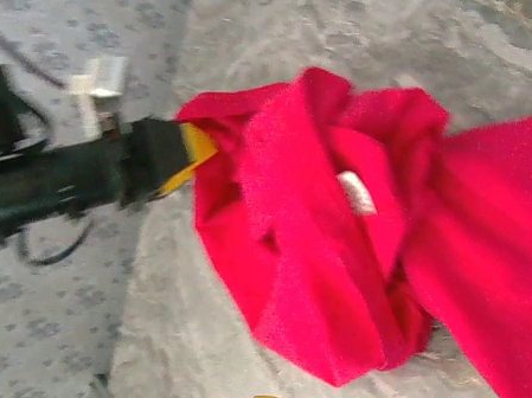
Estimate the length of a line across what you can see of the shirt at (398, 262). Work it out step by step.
Actual span: about 16.2 cm
Edge pixels: (383, 368), (424, 91)
Span in the image = sqrt((424 - 383)^2 + (368 - 91)^2) = 280 px
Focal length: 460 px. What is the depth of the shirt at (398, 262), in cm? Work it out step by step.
Distance = focal length * actual span / span in the image = 460 * 16.2 / 280 = 26.6 cm
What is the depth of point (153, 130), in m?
0.389
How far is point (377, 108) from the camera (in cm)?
26.2
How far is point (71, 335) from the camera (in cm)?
75.7
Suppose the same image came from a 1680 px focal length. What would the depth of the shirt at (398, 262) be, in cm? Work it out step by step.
Distance = focal length * actual span / span in the image = 1680 * 16.2 / 280 = 97.2 cm
